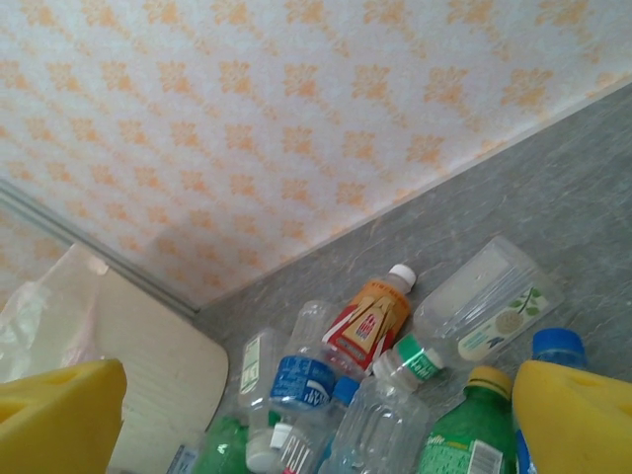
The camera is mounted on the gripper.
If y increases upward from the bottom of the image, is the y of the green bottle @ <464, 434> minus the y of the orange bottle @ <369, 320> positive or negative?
Negative
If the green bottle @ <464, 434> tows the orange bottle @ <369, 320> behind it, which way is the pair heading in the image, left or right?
Right
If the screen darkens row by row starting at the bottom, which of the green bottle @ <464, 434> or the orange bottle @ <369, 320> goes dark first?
The green bottle
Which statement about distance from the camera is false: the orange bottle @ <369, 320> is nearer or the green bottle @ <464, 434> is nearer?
The orange bottle is nearer
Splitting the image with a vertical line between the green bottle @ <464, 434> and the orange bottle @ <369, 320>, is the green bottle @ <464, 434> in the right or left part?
Right
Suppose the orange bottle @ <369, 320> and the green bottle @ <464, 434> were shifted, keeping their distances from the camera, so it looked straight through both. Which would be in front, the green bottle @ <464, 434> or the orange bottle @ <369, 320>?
The green bottle
